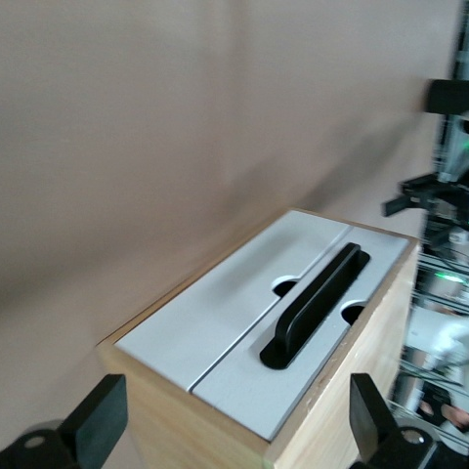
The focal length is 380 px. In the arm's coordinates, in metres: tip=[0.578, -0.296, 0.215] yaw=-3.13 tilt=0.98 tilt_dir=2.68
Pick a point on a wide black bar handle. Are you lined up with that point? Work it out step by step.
Wide black bar handle: pixel (319, 302)
Where the gripper would land if lowered straight down: (13, 246)
Gap right in the image: about 0.188 m
Gap up in the image: about -0.097 m
Image right, in the arm's axes = (cos(yaw), sin(yaw)) = (cos(-3.13), sin(-3.13)) = (-1.000, -0.012)
Image up, in the arm's axes = (-sin(yaw), cos(yaw)) = (0.012, -1.000)
Move = gap right * image right + gap up * image up = 0.188 * (-1.000, -0.012) + (-0.097) * (0.012, -1.000) = (-0.189, 0.095) m
Target = tip + move = (0.578, -0.296) + (-0.189, 0.095) = (0.389, -0.201) m
Length of the move = sqrt((-0.189)^2 + 0.095^2) = 0.212 m
Lined up (within 0.02 m)? 0.212 >= 0.02, so no
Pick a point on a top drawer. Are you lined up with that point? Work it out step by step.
Top drawer: pixel (329, 326)
Where the gripper would land if lowered straight down: (13, 246)
Gap right in the image: about 0.180 m
Gap up in the image: about -0.114 m
Image right, in the arm's axes = (cos(yaw), sin(yaw)) = (cos(-3.13), sin(-3.13)) = (-1.000, -0.012)
Image up, in the arm's axes = (-sin(yaw), cos(yaw)) = (0.012, -1.000)
Move = gap right * image right + gap up * image up = 0.180 * (-1.000, -0.012) + (-0.114) * (0.012, -1.000) = (-0.181, 0.112) m
Target = tip + move = (0.578, -0.296) + (-0.181, 0.112) = (0.397, -0.184) m
Length of the move = sqrt((-0.181)^2 + 0.112^2) = 0.213 m
Lined up (within 0.02 m)? 0.213 >= 0.02, so no
